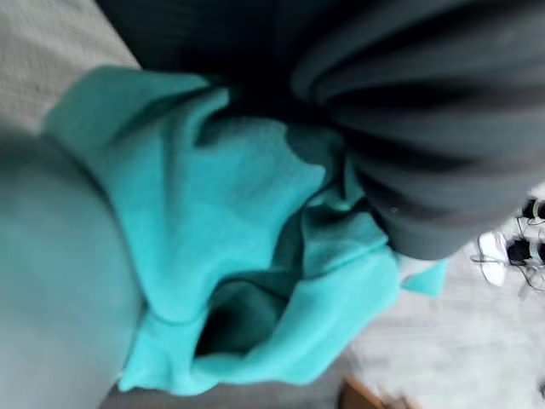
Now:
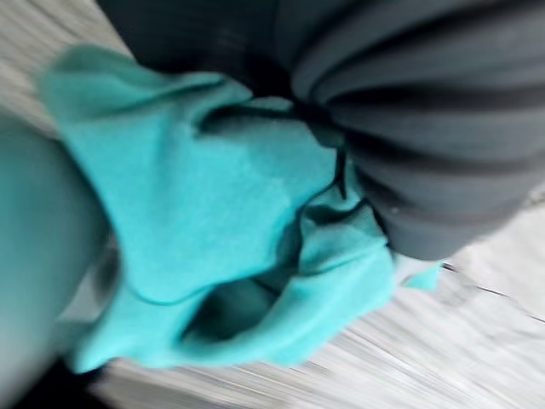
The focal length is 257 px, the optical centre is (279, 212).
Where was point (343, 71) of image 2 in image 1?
on the gripper
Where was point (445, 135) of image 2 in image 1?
on the gripper
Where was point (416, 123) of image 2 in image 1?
on the gripper
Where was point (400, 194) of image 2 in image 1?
on the gripper
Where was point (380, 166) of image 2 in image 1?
on the gripper
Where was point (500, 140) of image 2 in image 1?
on the gripper
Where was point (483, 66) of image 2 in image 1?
on the gripper
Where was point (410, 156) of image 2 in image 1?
on the gripper
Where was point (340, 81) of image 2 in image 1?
on the gripper
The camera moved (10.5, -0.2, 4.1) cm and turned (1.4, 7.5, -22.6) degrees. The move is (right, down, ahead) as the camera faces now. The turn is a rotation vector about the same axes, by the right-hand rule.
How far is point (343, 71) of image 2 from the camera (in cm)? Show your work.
Same point in image 1: it moves with the camera, so can't triangulate
Depth: about 7.3 cm
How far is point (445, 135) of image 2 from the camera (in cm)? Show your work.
Same point in image 1: it moves with the camera, so can't triangulate
Depth: about 6.9 cm
